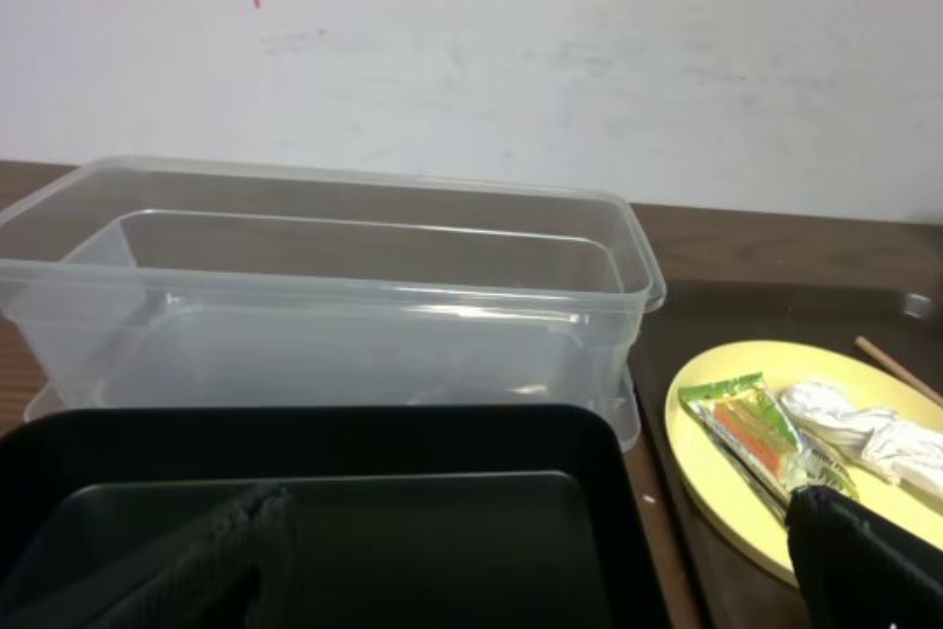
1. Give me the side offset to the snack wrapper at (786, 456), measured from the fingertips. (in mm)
135mm right.
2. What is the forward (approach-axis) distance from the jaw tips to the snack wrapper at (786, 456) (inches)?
7.0in.
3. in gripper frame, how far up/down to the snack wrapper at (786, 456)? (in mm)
138mm down.
